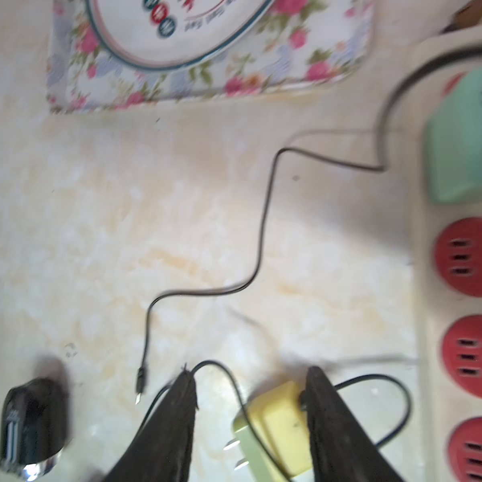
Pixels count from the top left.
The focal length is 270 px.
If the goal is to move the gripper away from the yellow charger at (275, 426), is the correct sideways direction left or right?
left
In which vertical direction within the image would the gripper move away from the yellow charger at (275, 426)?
up
